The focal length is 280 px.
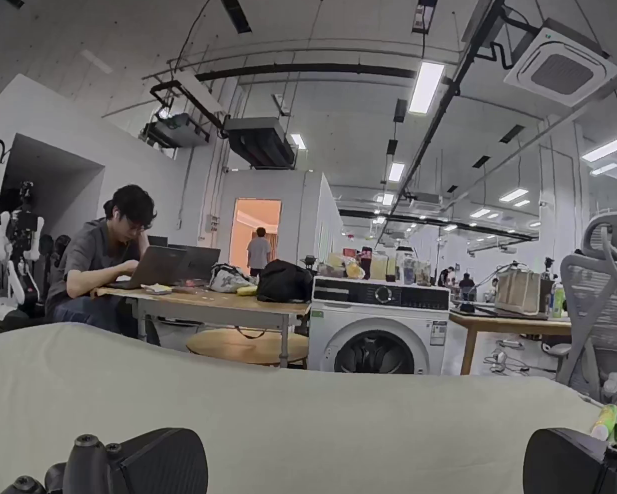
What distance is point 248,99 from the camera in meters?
6.148

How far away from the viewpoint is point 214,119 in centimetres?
523.0

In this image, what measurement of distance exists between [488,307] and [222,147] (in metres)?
6.386

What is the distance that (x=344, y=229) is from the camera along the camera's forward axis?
24.375 ft

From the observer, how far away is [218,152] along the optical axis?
20.075ft

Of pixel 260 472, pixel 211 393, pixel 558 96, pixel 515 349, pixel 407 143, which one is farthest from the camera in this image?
pixel 407 143

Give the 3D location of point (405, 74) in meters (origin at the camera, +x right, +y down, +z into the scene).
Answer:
(1.162, -2.376, 3.281)

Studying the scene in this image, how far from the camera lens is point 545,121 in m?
4.679

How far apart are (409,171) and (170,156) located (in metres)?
5.616

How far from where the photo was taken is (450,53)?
3195 mm

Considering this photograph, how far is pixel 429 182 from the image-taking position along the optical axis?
24.606ft

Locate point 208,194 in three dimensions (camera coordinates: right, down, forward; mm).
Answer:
(-2193, -1169, 6022)

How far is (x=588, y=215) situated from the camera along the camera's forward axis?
4.098m

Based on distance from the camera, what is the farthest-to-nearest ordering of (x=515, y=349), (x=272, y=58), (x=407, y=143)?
(x=407, y=143), (x=272, y=58), (x=515, y=349)

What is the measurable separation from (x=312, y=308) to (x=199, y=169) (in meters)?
5.723

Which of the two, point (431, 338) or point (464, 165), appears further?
point (464, 165)

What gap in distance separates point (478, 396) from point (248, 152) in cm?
586.4

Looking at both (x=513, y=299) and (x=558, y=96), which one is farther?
(x=558, y=96)

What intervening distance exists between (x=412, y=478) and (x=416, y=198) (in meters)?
7.624

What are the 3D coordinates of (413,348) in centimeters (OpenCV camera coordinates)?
(43.1, 42.0, 106.8)

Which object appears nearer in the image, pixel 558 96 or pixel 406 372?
pixel 406 372

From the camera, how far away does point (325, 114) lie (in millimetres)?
6681

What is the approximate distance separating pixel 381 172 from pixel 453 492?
7646mm
